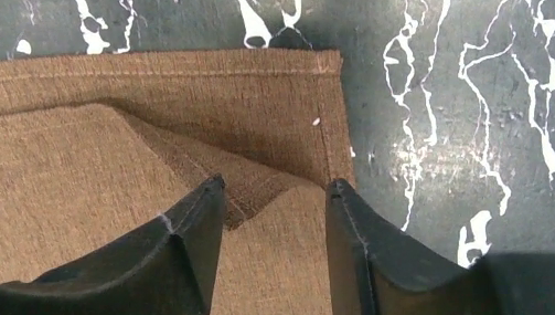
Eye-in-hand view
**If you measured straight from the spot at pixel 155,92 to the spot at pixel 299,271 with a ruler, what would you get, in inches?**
Approximately 4.0 inches.

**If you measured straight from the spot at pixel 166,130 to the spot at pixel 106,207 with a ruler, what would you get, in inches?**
Approximately 1.9 inches.

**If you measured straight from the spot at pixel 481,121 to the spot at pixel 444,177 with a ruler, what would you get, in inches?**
Approximately 1.1 inches.

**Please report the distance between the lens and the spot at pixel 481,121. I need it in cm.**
It's 18.5 centimeters away.

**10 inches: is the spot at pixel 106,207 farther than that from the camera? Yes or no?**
No.

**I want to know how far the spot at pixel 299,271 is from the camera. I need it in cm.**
About 22.0 centimeters.

